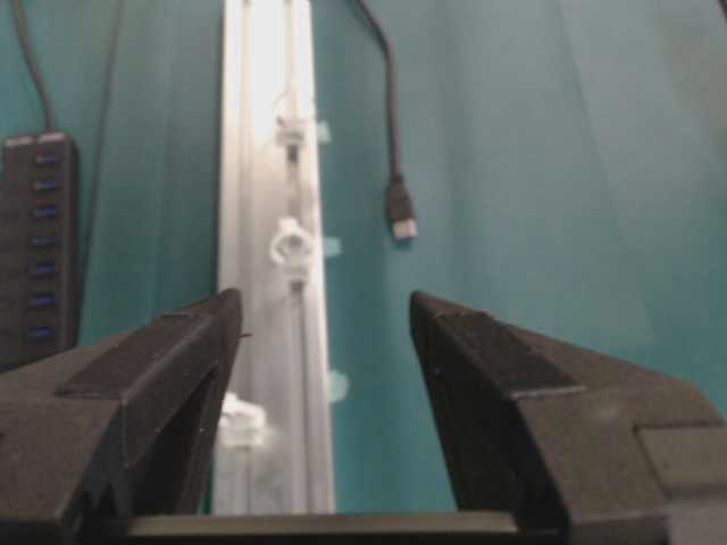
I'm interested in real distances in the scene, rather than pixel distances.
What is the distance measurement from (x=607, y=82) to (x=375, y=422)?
301 millimetres

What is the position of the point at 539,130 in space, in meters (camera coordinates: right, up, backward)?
(0.130, 0.095, -0.497)

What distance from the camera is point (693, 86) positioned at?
20.31 inches

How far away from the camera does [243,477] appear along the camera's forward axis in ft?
1.199

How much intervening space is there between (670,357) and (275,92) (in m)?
0.299

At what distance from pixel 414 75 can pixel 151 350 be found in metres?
0.445

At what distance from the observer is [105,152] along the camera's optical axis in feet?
1.601

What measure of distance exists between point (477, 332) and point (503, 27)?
476 mm

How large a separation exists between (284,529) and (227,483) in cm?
30.5

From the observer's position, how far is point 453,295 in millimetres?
438

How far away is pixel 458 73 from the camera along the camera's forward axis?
0.522m

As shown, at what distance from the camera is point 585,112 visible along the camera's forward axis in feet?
1.653

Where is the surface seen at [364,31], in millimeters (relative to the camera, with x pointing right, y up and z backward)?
(11, 177, -540)

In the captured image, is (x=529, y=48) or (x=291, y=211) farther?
(x=529, y=48)

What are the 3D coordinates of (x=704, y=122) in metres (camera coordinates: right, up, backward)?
(0.247, 0.101, -0.501)

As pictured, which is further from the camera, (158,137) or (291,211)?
(158,137)

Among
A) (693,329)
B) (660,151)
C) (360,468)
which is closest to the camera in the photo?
(360,468)

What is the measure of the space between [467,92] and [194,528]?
18.61 inches

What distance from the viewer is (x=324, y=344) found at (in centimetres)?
40.5

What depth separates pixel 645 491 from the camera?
2.86 inches

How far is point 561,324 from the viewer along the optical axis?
42.9 cm

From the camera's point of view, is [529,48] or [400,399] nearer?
[400,399]

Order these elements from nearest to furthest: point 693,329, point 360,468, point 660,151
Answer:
point 360,468 → point 693,329 → point 660,151
